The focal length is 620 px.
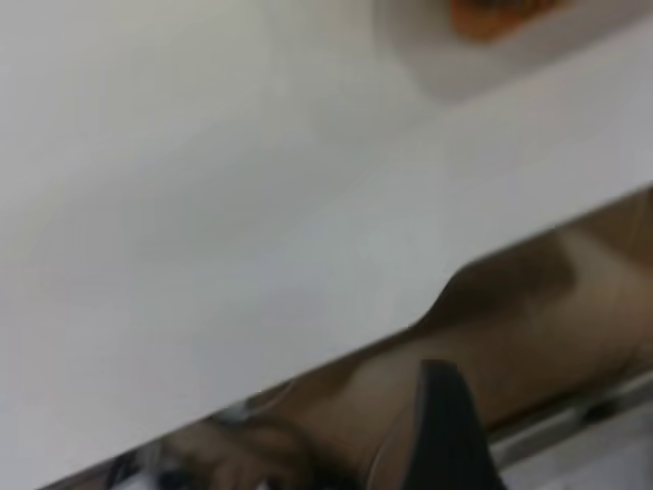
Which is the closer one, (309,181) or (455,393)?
(455,393)

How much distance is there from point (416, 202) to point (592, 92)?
15.5 centimetres

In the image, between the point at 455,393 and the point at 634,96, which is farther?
the point at 634,96

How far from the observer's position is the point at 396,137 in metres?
0.47

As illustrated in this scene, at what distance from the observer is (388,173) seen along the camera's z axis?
46.3 centimetres

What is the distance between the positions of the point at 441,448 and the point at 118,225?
1.346 ft

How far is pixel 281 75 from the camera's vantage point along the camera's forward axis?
0.48 metres

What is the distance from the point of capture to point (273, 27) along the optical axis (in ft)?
1.59

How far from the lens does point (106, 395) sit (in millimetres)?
438

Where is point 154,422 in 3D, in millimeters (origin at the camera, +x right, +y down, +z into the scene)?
(-123, 117, 433)

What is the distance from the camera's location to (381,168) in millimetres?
464

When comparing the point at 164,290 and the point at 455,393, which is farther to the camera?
the point at 164,290

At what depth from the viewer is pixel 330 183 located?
463 millimetres

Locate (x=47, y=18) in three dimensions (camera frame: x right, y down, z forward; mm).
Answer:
(-221, -181, 489)

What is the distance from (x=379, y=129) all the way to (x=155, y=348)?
228mm

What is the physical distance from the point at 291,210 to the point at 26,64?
0.23 metres

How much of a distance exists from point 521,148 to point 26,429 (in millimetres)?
404

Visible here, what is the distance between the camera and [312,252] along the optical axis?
45.3cm

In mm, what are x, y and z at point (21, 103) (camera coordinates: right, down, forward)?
(-235, -113, 478)

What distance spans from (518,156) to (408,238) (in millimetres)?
102

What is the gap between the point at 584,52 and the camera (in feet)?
1.56
